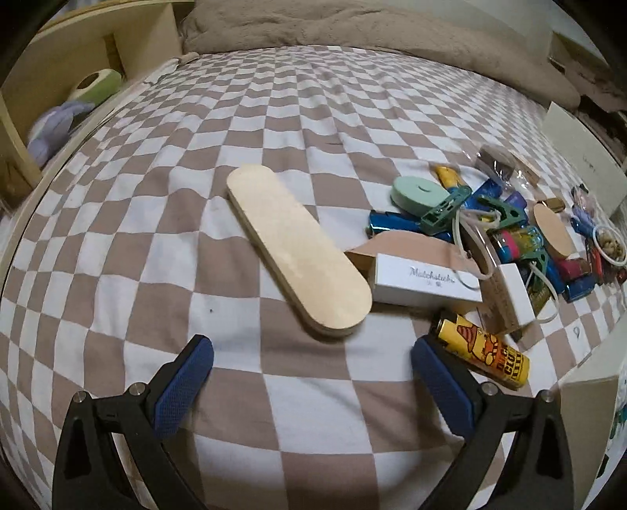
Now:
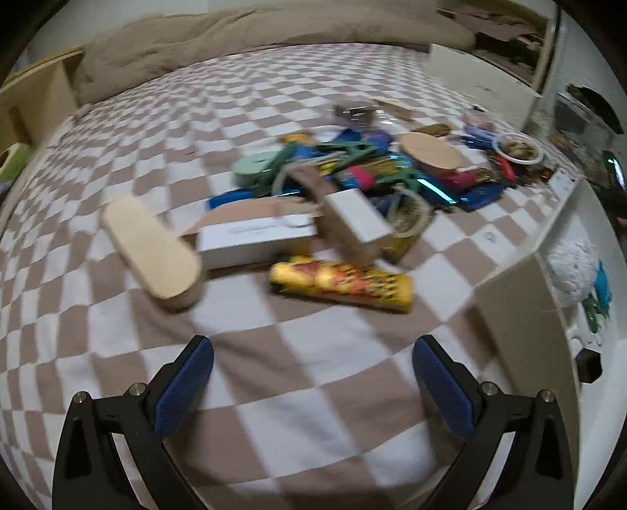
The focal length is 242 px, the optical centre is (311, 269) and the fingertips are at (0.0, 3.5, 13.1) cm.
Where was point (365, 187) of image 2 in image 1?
[514, 259]
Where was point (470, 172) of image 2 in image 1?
[575, 261]
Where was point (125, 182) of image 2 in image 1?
[251, 149]
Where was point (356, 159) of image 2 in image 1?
[509, 225]
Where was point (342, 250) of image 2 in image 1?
[488, 319]
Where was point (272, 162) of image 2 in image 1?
[444, 201]
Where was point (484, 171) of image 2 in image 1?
[584, 263]
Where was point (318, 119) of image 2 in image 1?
[460, 156]
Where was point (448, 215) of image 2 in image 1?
[554, 301]
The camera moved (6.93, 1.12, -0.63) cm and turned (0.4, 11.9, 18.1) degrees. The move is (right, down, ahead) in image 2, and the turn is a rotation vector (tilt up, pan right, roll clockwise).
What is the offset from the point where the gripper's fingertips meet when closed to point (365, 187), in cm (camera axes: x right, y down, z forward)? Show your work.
Match in image 1: (514, 259)
Lens distortion: too large to triangulate
Depth by eye: about 16.0 cm
Right of the camera: about 3.8 cm
Down from the camera: about -5.8 cm
From the fingertips = (right, down, depth) - fingertips = (3.8, -5.8, 16.0) - (0.0, 3.5, 13.1) = (3.8, -9.3, 2.9) cm
Would the fingertips close on that exact spot? no
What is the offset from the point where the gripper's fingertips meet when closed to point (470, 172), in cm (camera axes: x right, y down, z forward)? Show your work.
Match in image 1: (575, 261)
Lens distortion: too large to triangulate
Depth by eye: about 19.0 cm
Right of the camera: about 16.0 cm
Down from the camera: about -9.8 cm
From the fingertips = (right, down, depth) - fingertips = (16.0, -9.8, 19.0) - (0.0, 3.5, 13.1) = (16.0, -13.3, 5.9) cm
Would the fingertips close on that exact spot? no
